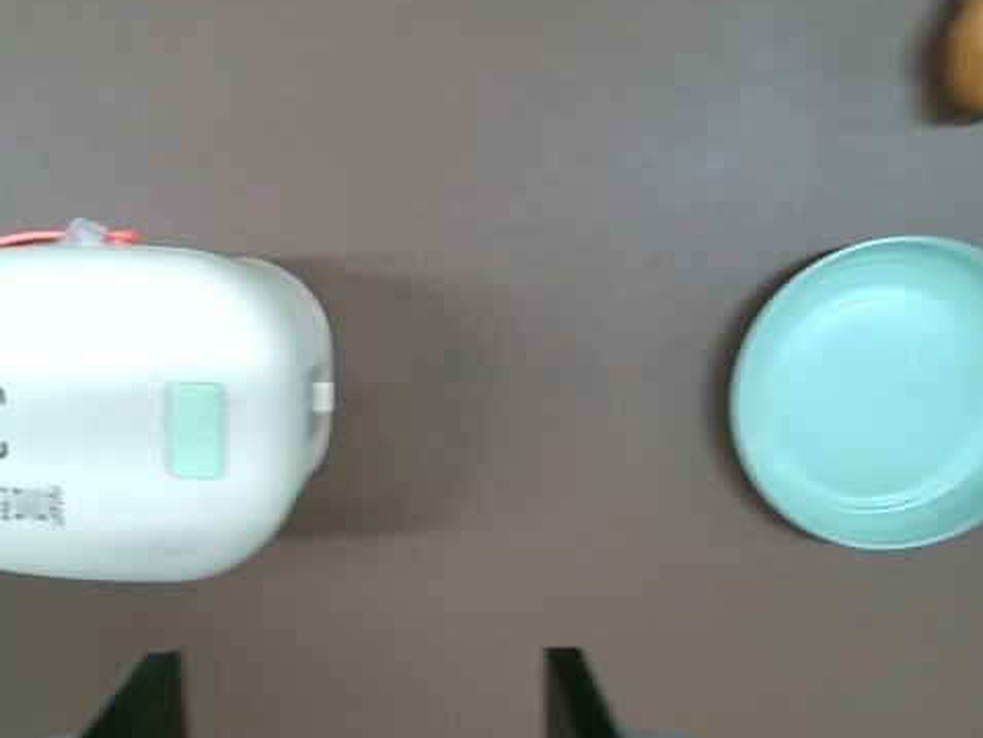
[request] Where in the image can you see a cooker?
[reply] (114, 410)
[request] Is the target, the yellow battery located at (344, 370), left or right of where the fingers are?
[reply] no yellow battery in this image
